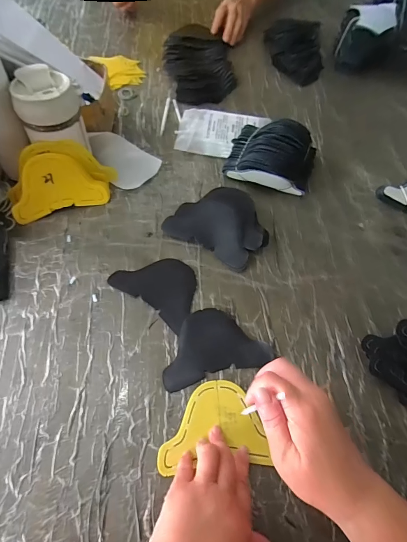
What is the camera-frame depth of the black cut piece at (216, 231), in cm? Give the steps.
Edges: (182, 203), (265, 246)
Actual span across the line of sight ≈ 14.7 cm
Span in pixels = √((265 - 182)² + (246 - 203)²) = 93 px
Focal length ≈ 320 px
Depth = focal length × actual span / span in pixels = 320 × 14.7 / 93 = 50.6 cm
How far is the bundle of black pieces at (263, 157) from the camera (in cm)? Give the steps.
Edges: (232, 141), (314, 163)
Actual span across the line of sight ≈ 14.0 cm
Span in pixels = √((314 - 232)² + (163 - 141)²) = 85 px
Depth = focal length × actual span / span in pixels = 320 × 14.0 / 85 = 52.7 cm
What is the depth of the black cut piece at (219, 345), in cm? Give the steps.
Edges: (162, 382), (273, 351)
Actual span across the line of sight ≈ 15.2 cm
Span in pixels = √((273 - 162)² + (382 - 351)²) = 115 px
Depth = focal length × actual span / span in pixels = 320 × 15.2 / 115 = 42.3 cm
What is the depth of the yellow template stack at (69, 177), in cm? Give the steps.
Edges: (9, 191), (110, 190)
Actual span across the line of sight ≈ 15.5 cm
Span in pixels = √((110 - 9)² + (191 - 190)²) = 101 px
Depth = focal length × actual span / span in pixels = 320 × 15.5 / 101 = 49.1 cm
